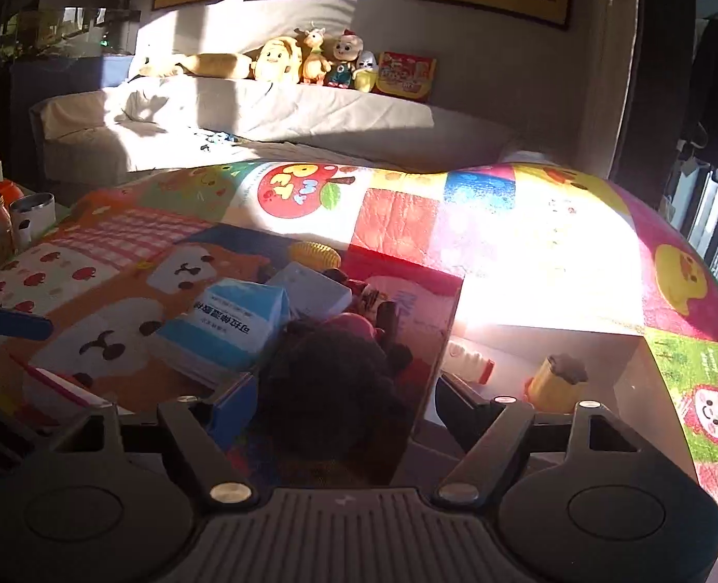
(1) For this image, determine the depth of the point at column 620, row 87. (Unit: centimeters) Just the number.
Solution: 83.2
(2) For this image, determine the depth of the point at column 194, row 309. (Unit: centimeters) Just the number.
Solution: 26.2
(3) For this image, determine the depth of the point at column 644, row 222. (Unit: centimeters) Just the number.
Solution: 47.1
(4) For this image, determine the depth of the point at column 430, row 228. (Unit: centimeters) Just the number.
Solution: 47.1
